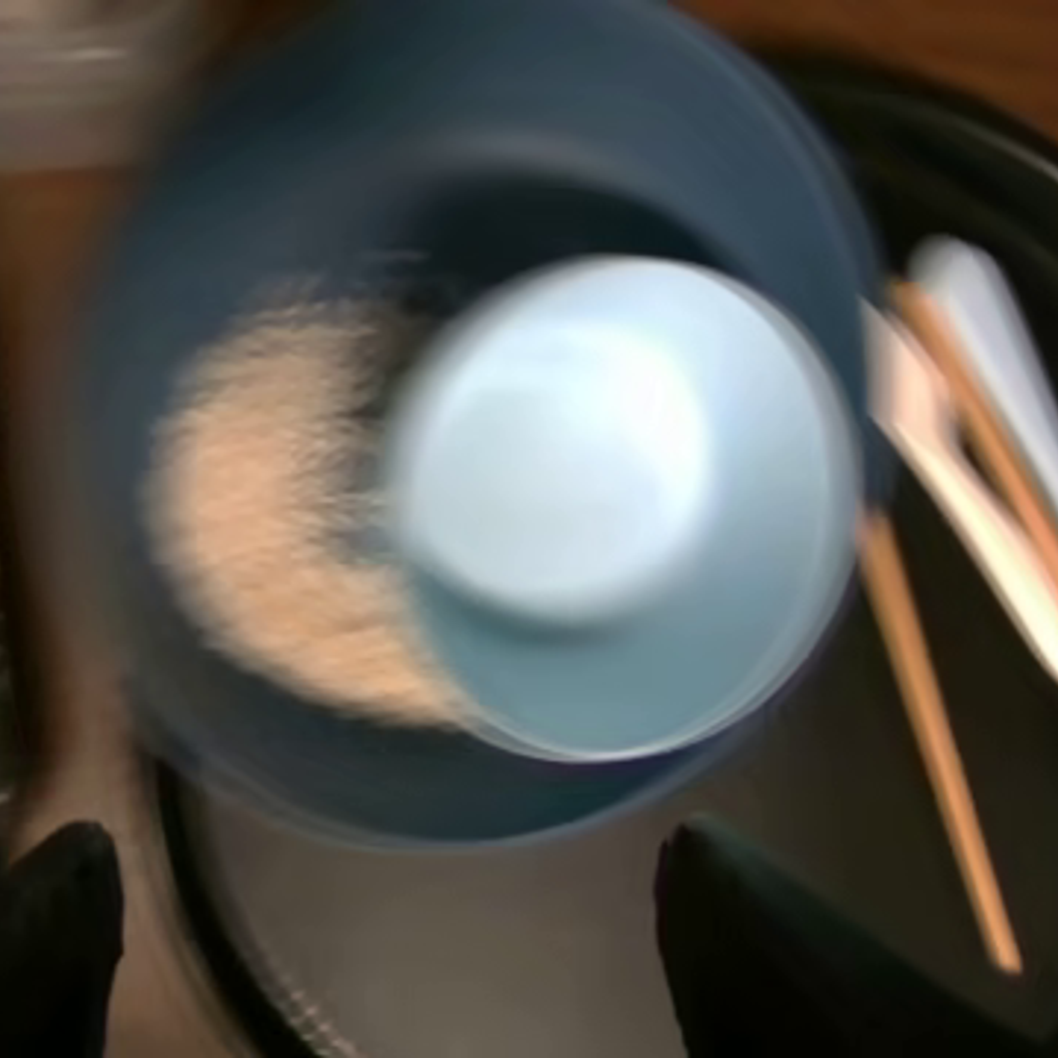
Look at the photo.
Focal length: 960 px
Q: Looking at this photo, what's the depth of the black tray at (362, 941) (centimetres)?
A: It's roughly 28.8 cm from the lens.
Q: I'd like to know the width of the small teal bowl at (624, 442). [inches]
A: Around 4.7 in, I'd say.
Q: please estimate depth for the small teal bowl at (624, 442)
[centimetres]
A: Maybe 26.5 cm.
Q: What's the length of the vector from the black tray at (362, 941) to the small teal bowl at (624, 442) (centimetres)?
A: I'd say 16.7 cm.
